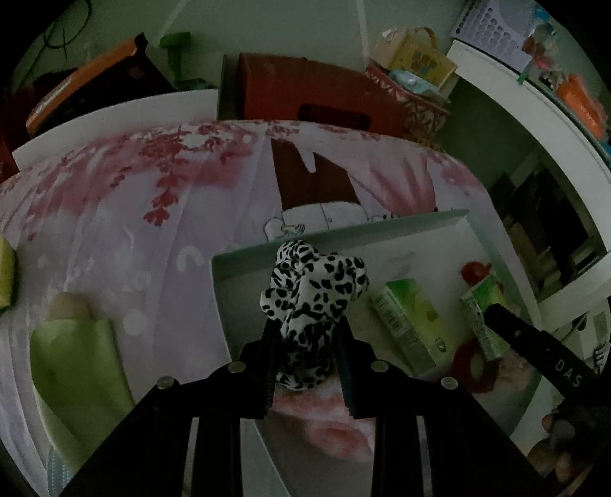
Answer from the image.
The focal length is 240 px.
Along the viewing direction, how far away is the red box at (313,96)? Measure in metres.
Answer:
About 0.320 metres.
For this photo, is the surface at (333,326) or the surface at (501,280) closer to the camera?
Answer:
The surface at (333,326).
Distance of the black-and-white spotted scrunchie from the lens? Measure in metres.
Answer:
About 0.100 metres.
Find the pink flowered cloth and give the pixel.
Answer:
(153,237)
